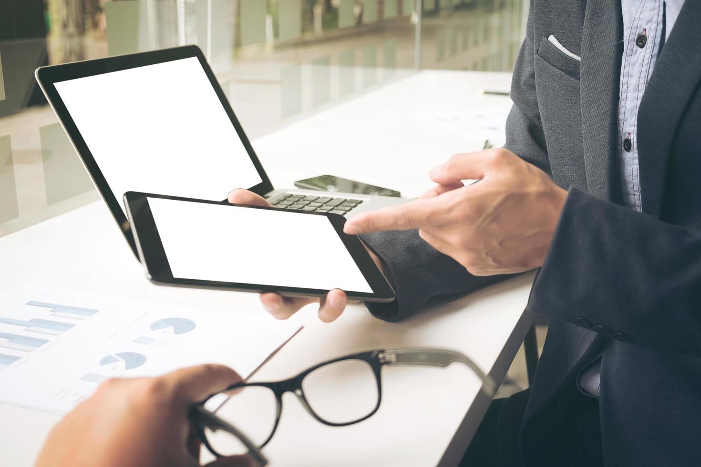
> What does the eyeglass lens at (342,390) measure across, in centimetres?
5.3
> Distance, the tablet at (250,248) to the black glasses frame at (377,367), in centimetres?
14.8
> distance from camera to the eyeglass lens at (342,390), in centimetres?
68.9
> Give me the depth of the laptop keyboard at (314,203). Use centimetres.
98.0
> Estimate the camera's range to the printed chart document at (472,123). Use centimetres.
144.0
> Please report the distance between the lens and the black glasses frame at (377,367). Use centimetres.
65.7
